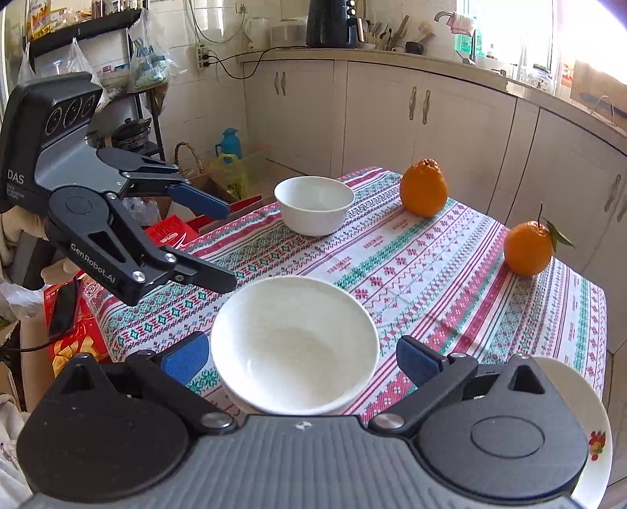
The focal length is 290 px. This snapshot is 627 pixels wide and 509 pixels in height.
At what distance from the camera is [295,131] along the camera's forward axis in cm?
151.9

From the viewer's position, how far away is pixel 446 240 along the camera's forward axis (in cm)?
40.3

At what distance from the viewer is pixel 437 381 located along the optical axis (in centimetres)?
7.4

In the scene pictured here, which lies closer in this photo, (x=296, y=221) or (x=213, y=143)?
(x=296, y=221)

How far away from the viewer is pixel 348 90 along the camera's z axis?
1.14 metres

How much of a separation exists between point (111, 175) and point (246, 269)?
20.5 cm

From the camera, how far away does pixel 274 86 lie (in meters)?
1.45

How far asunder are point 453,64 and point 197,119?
4.780 feet

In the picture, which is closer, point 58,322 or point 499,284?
point 499,284

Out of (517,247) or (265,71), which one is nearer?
(517,247)

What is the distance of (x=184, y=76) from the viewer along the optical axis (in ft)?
4.36

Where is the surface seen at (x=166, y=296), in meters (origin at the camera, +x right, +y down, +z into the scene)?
(-0.160, 0.031, 0.312)

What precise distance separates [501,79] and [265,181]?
1.46 meters

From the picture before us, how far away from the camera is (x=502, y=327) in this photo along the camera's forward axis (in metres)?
0.28

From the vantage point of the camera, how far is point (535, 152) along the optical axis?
0.69 meters

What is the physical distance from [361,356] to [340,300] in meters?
0.05

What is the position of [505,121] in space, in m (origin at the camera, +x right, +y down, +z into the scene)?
(0.686, -0.504, 0.723)

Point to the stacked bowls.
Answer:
[294, 345]
